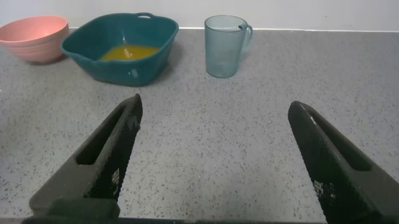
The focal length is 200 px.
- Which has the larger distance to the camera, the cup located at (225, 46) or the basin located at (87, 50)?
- The basin
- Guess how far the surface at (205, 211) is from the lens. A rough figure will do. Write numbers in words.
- Two hundred fifty-one millimetres
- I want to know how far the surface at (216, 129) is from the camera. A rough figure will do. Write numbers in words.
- Three hundred forty-five millimetres
